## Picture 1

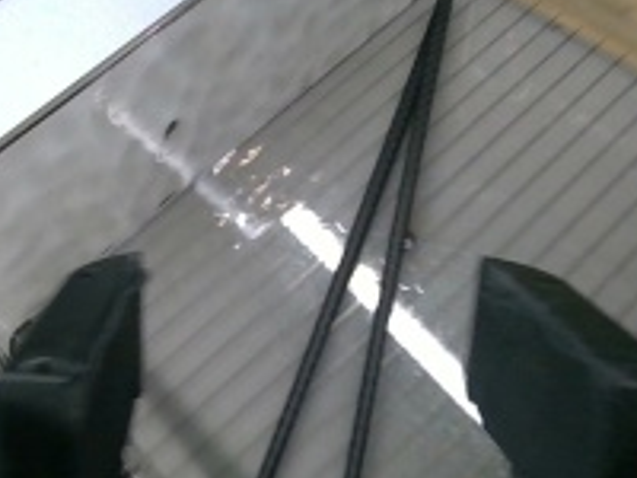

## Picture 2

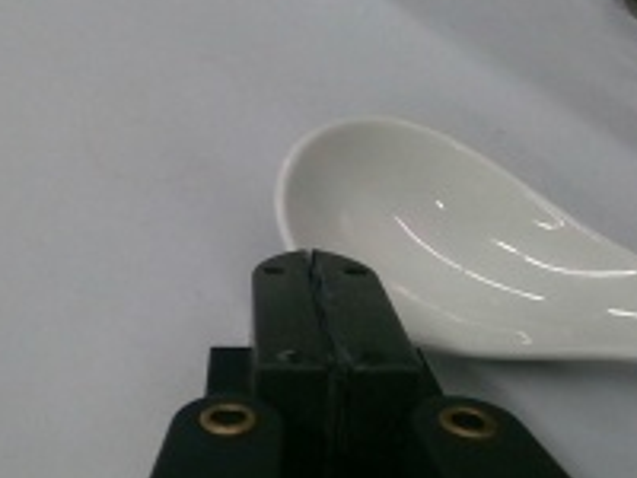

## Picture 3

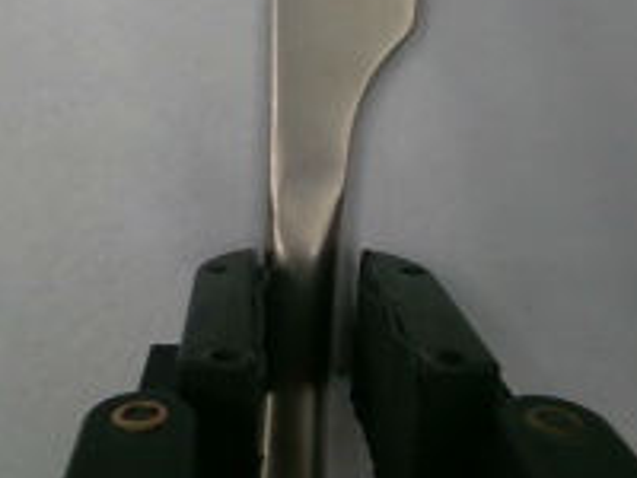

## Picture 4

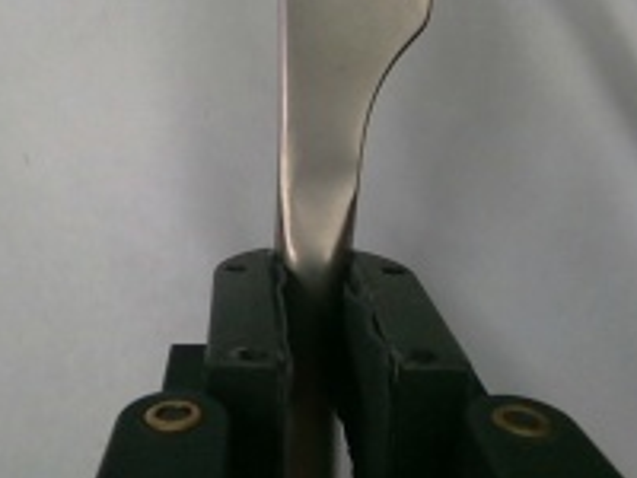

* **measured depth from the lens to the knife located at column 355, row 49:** 9.1 centimeters
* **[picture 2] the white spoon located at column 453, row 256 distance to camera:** 11.2 centimeters
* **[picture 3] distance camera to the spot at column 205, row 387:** 6.9 centimeters
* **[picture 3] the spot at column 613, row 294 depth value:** 11.4 centimeters
